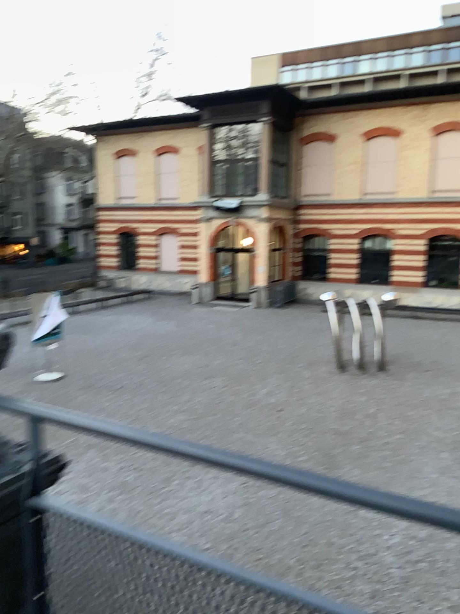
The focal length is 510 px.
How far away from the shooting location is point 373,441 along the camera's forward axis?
90 cm

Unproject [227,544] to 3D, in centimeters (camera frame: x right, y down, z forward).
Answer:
(0, 47, 97)

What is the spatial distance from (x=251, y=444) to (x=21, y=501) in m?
0.74

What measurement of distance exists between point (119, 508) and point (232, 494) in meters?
0.31

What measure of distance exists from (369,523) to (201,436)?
13.1 inches

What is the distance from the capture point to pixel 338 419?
991mm

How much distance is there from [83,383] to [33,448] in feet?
0.98

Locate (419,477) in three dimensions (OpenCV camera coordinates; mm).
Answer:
(297, 276, 789)

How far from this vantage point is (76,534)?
108cm

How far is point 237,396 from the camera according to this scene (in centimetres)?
114

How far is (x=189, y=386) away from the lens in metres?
1.19

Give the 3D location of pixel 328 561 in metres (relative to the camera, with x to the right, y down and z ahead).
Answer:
(0.17, 0.44, 0.85)

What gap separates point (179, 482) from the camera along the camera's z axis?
1.01m

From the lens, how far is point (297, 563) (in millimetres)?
887

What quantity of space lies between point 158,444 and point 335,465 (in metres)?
0.33

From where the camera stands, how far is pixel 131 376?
1288mm

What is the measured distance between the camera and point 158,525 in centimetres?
105
